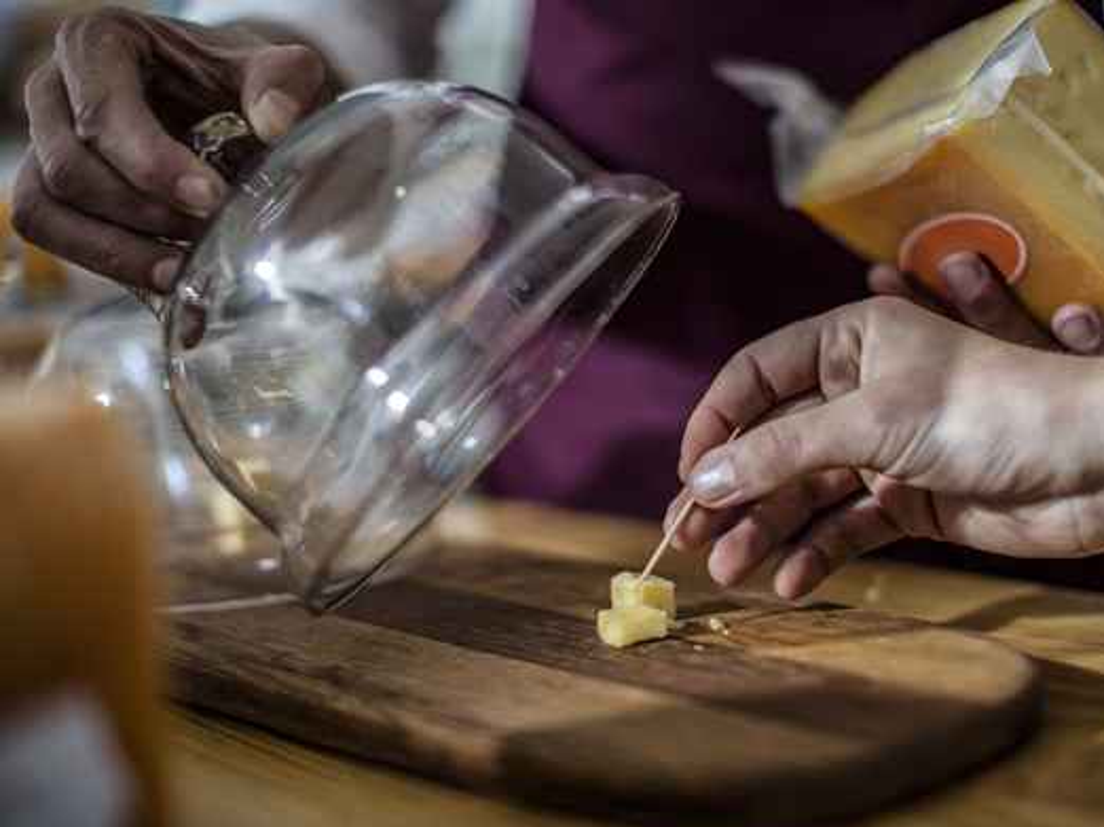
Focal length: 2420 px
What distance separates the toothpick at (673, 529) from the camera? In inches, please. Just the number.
26.9
